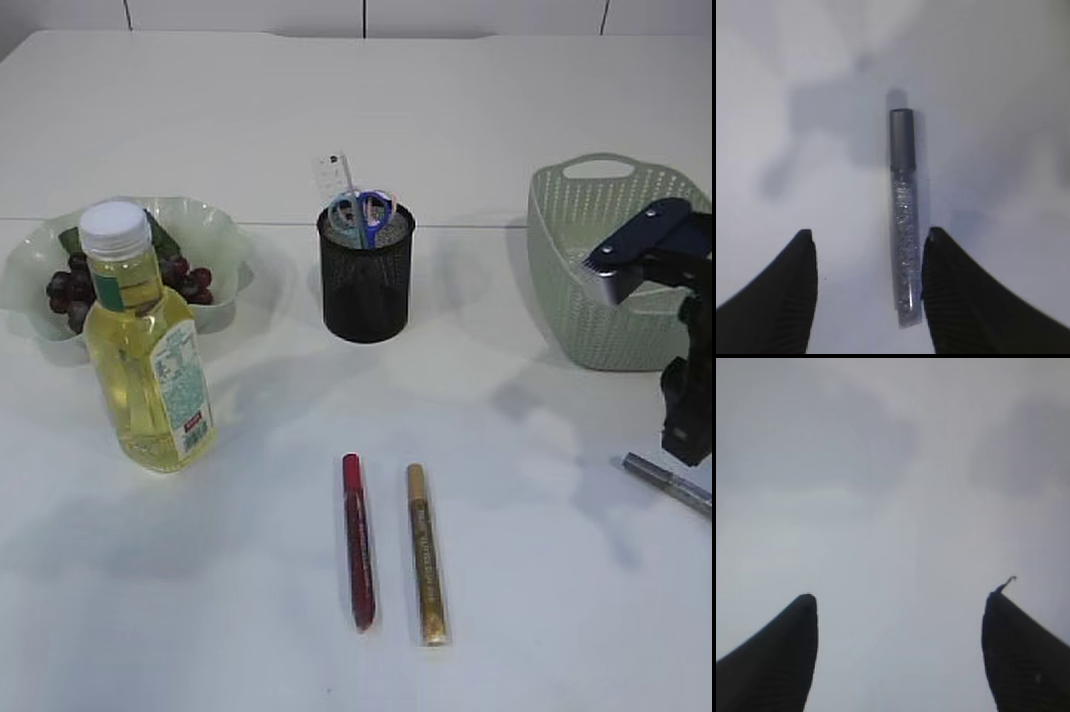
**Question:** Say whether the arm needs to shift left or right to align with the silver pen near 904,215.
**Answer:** right

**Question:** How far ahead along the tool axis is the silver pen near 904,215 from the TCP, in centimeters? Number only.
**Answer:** 6.5

